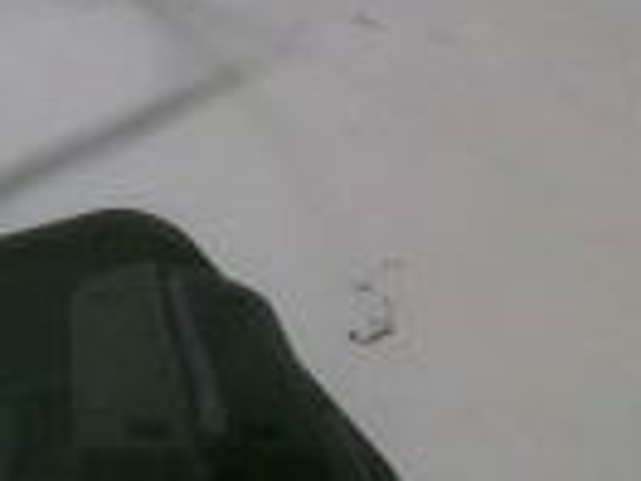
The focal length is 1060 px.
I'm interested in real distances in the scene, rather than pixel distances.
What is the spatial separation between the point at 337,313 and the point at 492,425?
3.8 centimetres

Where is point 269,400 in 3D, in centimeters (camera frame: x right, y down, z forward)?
(-0.4, 1.3, 8.8)

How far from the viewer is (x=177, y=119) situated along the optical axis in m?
0.263

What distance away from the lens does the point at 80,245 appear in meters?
0.122

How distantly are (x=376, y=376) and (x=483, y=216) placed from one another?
0.068 meters

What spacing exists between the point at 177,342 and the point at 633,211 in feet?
0.733

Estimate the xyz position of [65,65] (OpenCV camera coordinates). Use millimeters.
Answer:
(-65, -45, 264)

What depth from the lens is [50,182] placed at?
0.756 ft

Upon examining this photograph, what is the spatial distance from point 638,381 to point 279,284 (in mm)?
80

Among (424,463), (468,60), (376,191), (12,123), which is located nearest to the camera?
(424,463)

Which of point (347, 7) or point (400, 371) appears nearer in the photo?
point (400, 371)

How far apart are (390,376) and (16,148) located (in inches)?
3.80

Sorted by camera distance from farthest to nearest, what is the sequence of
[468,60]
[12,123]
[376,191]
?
[468,60] → [376,191] → [12,123]

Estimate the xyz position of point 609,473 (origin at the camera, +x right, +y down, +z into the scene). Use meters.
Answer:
(0.055, 0.046, 0.225)

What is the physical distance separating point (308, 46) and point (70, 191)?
0.102m

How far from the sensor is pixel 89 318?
0.100 metres

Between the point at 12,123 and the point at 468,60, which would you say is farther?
the point at 468,60

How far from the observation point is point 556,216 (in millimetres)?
285

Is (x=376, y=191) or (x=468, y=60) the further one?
(x=468, y=60)

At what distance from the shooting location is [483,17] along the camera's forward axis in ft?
1.158

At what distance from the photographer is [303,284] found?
0.235 metres

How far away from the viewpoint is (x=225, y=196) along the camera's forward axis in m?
0.248

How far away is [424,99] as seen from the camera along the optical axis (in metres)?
0.307
